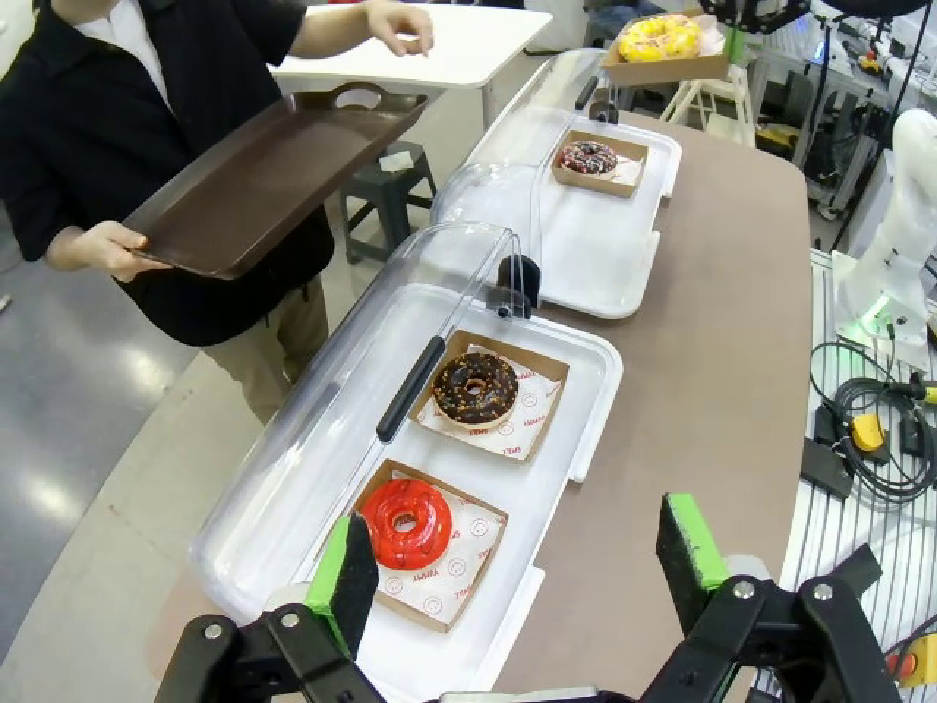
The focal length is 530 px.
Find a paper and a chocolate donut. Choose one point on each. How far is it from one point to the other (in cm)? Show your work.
Paper: pixel (513, 440), depth ≈ 56.7 cm
Chocolate donut: pixel (476, 387), depth ≈ 60.3 cm
Gap in the image plane ≈ 6.7 cm
Depth gap = 60.3 - 56.7 = 3.6 cm
Distance = sqrt(gap in the image plane^2 + depth gap^2) = sqrt(6.7^2 + 3.6^2) = 7.6 cm
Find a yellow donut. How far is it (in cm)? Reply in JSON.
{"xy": [662, 37], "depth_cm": 47.0}
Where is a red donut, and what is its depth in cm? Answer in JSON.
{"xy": [401, 501], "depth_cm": 51.4}
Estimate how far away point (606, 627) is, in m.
0.464
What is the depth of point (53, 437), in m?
1.597
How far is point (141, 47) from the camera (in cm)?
46.0
